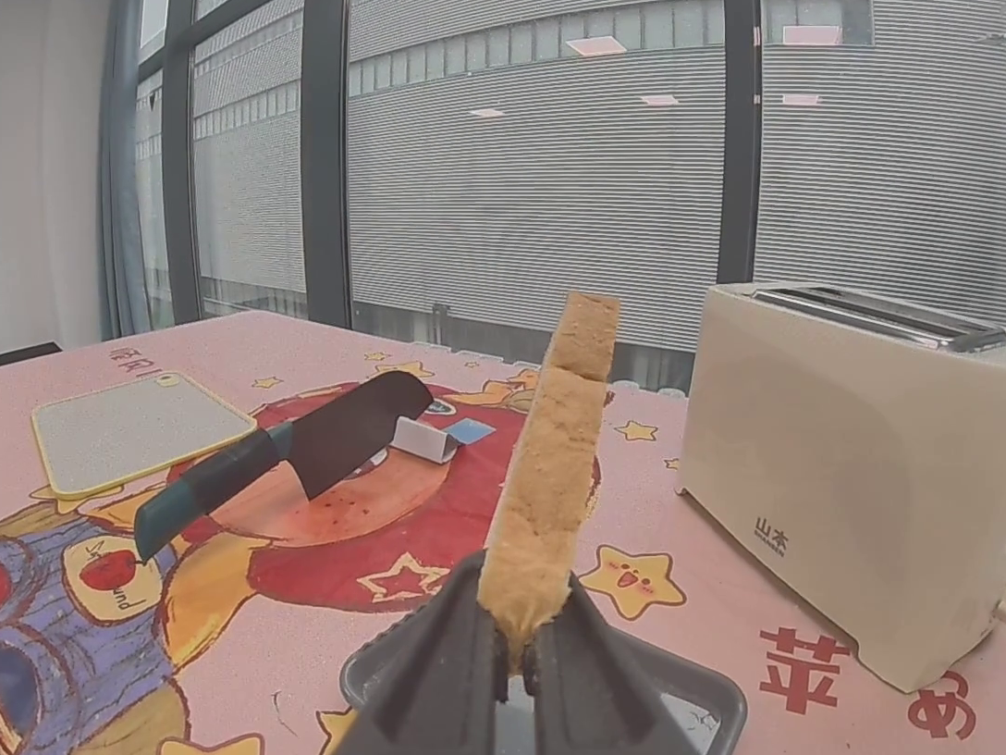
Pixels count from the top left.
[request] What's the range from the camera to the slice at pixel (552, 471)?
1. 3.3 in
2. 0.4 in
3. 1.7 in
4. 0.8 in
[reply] 1.
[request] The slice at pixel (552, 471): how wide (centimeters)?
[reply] 1.6 cm
